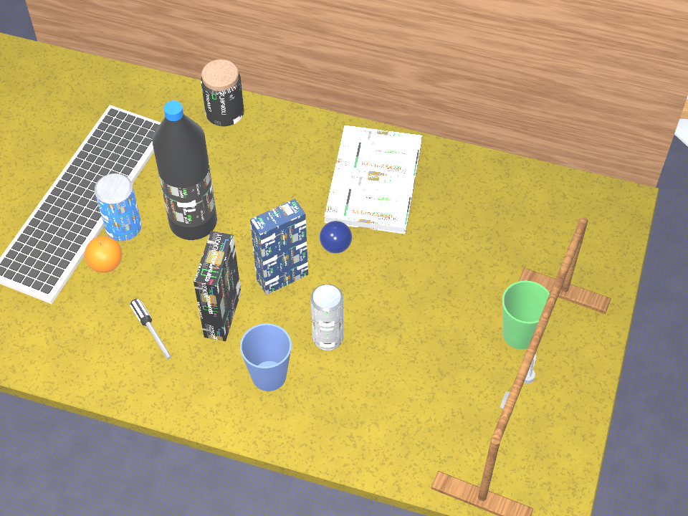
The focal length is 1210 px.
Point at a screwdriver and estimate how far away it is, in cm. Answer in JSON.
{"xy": [147, 322], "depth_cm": 207.5}
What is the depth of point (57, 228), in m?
2.18
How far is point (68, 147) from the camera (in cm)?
230.9
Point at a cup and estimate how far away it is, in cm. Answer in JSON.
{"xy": [522, 308], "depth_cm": 203.3}
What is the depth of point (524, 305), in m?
2.03
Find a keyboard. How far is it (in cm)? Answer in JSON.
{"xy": [75, 206], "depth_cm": 221.1}
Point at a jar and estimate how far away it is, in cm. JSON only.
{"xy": [222, 92], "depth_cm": 225.5}
